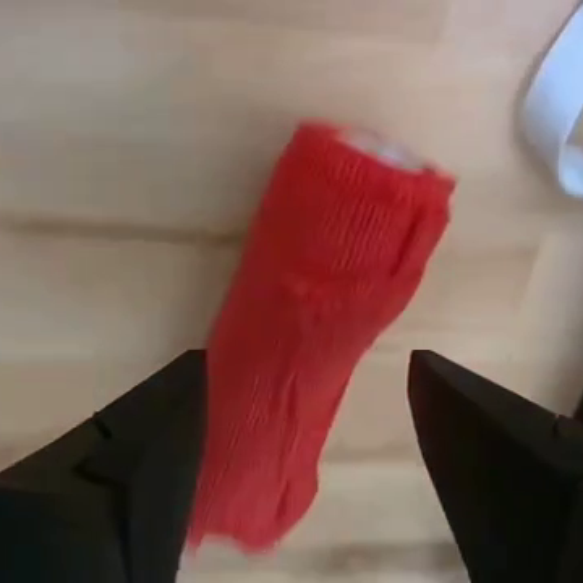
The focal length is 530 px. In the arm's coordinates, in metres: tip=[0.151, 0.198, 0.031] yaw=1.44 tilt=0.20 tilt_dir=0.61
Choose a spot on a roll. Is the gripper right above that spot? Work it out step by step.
Roll: at (323, 308)
Going straight down, the gripper lands at: (301, 319)
Offset right in the picture ≈ 0.006 m
Offset up in the picture ≈ 0.003 m
Picture right, in the arm's axes = (cos(yaw), sin(yaw)) = (cos(1.44), sin(1.44)) = (0.130, 0.991)
Picture up, in the arm's axes = (-sin(yaw), cos(yaw)) = (-0.991, 0.130)
Move = offset right × picture right + offset up × picture up = 0.006 × (0.130, 0.991) + 0.003 × (-0.991, 0.130) = (-0.002, 0.006) m
New position = tip + move = (0.151, 0.198) + (-0.002, 0.006) = (0.149, 0.204) m
Distance to move = √((-0.002)² + 0.006²) = 0.006 m
Lined up (within 0.02 m)? 0.006 < 0.02, so yes
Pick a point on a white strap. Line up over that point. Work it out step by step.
White strap: at (582, 97)
Going straight down, the gripper lands at: (301, 319)
Offset right in the picture ≈ 0.081 m
Offset up in the picture ≈ 0.046 m
Picture right, in the arm's axes = (cos(yaw), sin(yaw)) = (cos(1.44), sin(1.44)) = (0.130, 0.991)
Picture up, in the arm's axes = (-sin(yaw), cos(yaw)) = (-0.991, 0.130)
Move = offset right × picture right + offset up × picture up = 0.081 × (0.130, 0.991) + 0.046 × (-0.991, 0.130) = (-0.035, 0.086) m
New position = tip + move = (0.151, 0.198) + (-0.035, 0.086) = (0.116, 0.284) m
Distance to move = √((-0.035)² + 0.086²) = 0.093 m
Lined up to begin with (within 0.02 m)? 0.093 ≥ 0.02, so no
